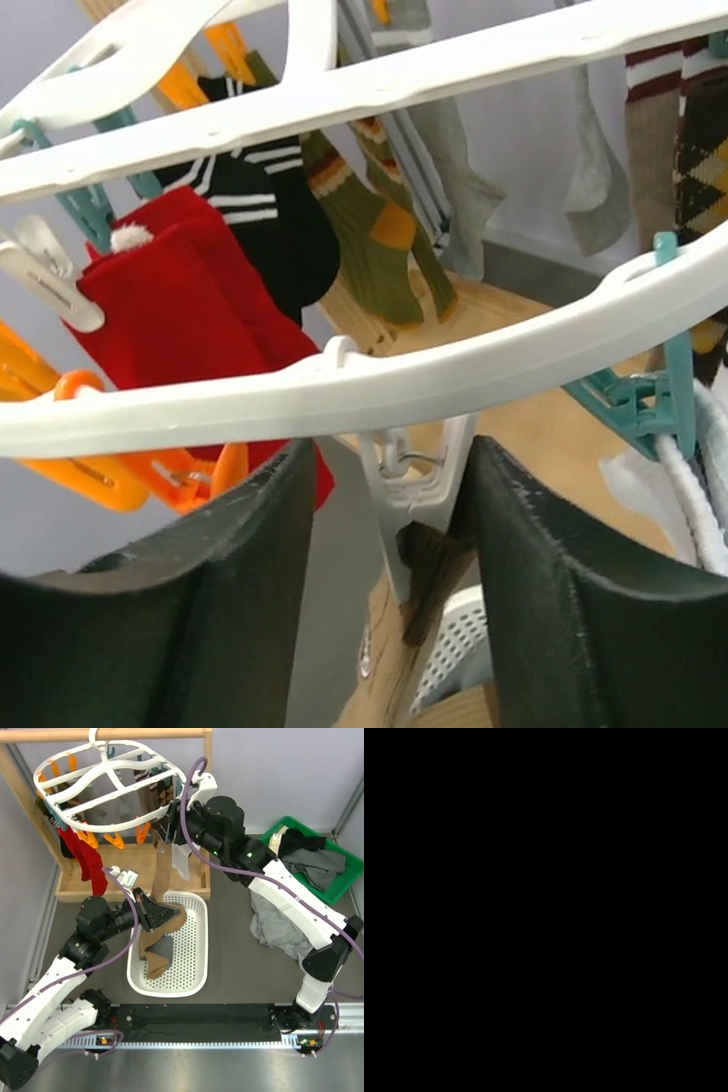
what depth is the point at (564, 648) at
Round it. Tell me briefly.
Estimated at 7cm.
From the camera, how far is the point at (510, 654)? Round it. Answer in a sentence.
Its depth is about 10cm.
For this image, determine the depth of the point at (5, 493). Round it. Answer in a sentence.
It's 62cm away.
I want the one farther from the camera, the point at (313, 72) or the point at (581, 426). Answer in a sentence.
The more distant is the point at (581, 426).
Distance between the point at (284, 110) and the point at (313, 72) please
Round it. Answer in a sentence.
They're about 2cm apart.
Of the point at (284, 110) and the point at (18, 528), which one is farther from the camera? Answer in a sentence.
It's the point at (18, 528).
